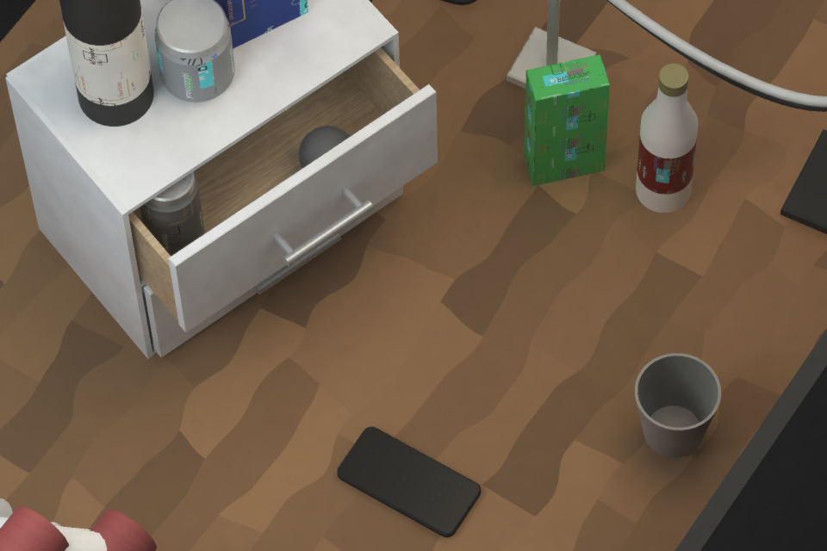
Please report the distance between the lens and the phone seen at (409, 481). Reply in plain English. Roughly 11.9 feet from the viewpoint.
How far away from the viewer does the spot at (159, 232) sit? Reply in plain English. The camera is 11.6 feet from the spot at (159, 232).
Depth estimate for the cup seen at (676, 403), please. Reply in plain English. The depth is 12.0 feet.
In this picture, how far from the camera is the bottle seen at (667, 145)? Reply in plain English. Close to 12.0 feet.
